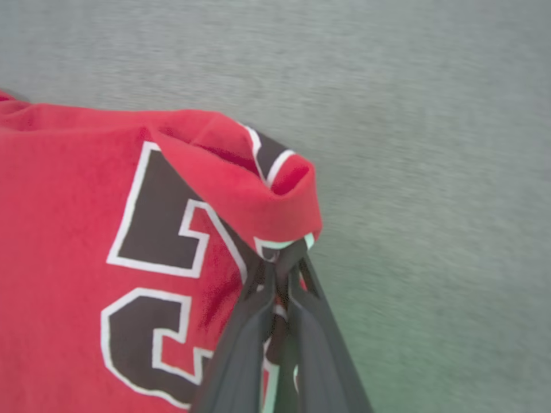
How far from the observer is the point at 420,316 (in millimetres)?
134

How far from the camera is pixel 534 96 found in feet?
0.500

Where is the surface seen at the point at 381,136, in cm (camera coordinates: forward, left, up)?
(14.8, -5.5, 3.6)

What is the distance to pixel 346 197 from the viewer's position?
0.141 meters

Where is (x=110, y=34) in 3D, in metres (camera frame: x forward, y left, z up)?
(0.172, 0.102, 0.106)

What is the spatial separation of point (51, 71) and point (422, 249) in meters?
0.233

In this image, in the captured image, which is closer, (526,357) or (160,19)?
(526,357)

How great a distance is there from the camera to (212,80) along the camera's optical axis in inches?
6.30

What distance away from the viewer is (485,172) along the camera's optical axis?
143 mm

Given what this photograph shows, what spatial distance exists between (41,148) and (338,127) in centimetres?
16.1

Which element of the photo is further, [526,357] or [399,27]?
[399,27]

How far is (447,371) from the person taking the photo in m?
0.130

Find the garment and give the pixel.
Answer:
[23, 229]

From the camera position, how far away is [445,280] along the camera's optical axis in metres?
0.136

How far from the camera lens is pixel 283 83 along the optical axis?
0.157 meters

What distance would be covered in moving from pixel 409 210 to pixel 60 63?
21.8cm

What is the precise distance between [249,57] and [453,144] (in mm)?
121
